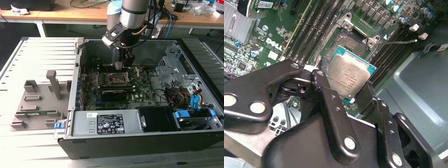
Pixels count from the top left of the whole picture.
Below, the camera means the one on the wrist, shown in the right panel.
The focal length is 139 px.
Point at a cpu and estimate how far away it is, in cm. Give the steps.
Location: (348, 78)
Opposite edges: (329, 63), (364, 85)
Size in pixels = sqrt((364 - 329)^2 + (85 - 63)^2) = 41 px
Actual size ≈ 4.3 cm
Distance from the camera = focal length * actual size / size in pixels = 139 * 4.3 / 41 = 14.6 cm
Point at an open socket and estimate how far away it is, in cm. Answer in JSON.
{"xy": [355, 36], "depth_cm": 21.3}
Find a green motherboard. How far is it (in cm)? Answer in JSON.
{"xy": [262, 46], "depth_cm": 21.8}
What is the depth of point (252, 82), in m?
0.07
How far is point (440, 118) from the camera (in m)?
0.14
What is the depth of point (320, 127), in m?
0.07
